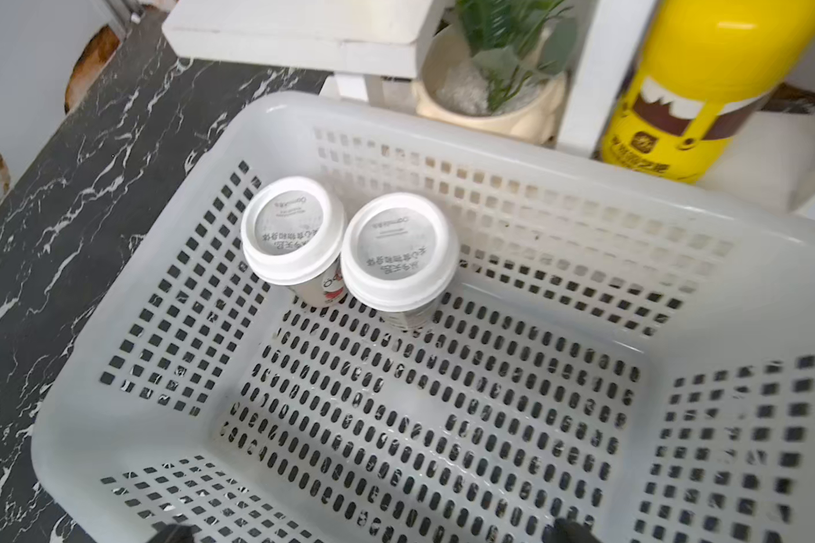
Coming at the yogurt cup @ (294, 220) from the side opposite the gripper: is that from the right or left in the image?
(a) right
(b) left
b
Suppose the picture were reflected as in a mirror. Where would the gripper sit relative to the yogurt cup, left or right?
(a) right
(b) left
b
